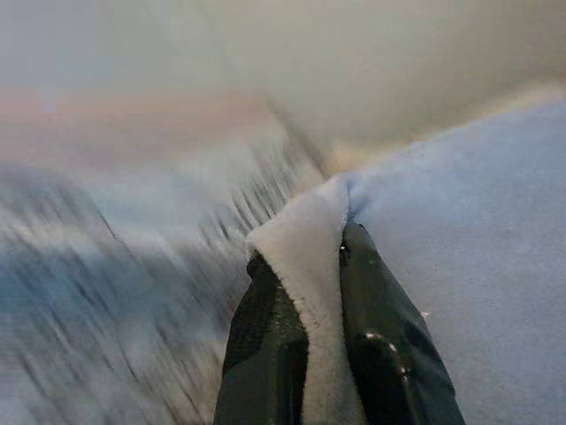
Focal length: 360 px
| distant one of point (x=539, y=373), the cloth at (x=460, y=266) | The cloth at (x=460, y=266). |
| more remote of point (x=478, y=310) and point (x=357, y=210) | Point (x=357, y=210). |
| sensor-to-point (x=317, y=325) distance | 6.2 cm. |
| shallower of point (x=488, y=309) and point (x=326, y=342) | Point (x=326, y=342). |
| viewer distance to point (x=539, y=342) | 7.3 cm. |
